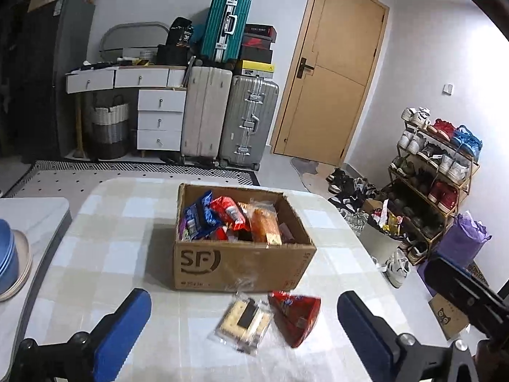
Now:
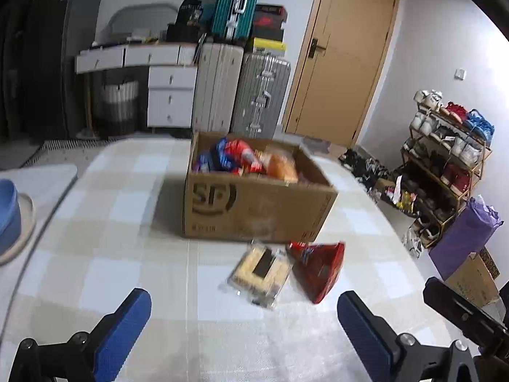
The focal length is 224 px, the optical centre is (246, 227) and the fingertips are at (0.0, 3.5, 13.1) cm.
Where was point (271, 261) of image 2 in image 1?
[254, 312]
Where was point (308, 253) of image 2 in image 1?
[288, 304]
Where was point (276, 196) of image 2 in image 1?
[258, 256]
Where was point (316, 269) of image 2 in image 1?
[294, 319]
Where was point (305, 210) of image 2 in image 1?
[286, 264]
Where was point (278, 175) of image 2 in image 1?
[261, 231]
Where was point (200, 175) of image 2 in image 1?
[187, 241]
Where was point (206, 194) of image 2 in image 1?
[193, 258]
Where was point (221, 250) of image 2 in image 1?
[209, 302]
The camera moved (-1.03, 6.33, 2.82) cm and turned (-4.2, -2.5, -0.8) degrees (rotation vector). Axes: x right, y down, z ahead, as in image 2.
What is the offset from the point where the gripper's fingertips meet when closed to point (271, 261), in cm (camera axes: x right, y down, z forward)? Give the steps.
Same point in image 1: (254, 312)
Lens distortion: too large to triangulate
Depth ≈ 33.5 cm
Right of the camera ≈ 3.9 cm
Down from the camera ≈ 5.1 cm
Offset = (right, down, depth) − fingertips = (3.9, 5.1, 33.5) − (0.0, 3.5, 13.1) = (3.9, 1.6, 20.4) cm
Between the fingers? no
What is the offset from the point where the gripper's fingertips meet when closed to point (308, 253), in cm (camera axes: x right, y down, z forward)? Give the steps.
Same point in image 1: (288, 304)
Lens distortion: too large to triangulate
Depth ≈ 33.1 cm
Right of the camera ≈ 9.6 cm
Down from the camera ≈ 3.9 cm
Offset = (right, down, depth) − fingertips = (9.6, 3.9, 33.1) − (0.0, 3.5, 13.1) = (9.6, 0.4, 20.0) cm
Between the fingers? no
